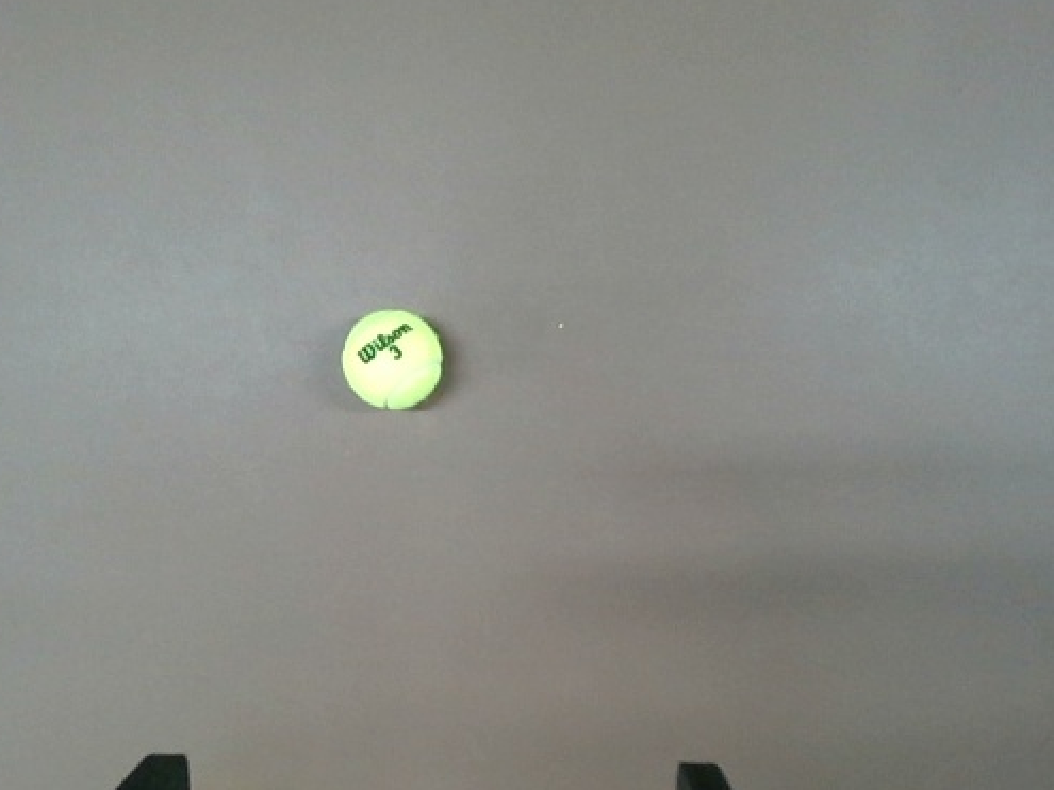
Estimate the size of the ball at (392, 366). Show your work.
Physical span ≈ 6.6 cm
Opposite edges: (392, 309), (392, 407)
Apparent span = 407 − 309 = 98 px
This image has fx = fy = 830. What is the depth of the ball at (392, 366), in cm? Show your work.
Depth = focal length × physical span / apparent span = 830 × 6.6 / 98 = 55.9 cm
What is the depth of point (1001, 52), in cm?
57.2
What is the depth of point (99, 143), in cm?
58.9
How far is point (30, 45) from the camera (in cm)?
58.0
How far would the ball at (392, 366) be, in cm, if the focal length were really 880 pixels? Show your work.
Depth = focal length × physical span / apparent span = 880 × 6.6 / 98 = 59.3 cm
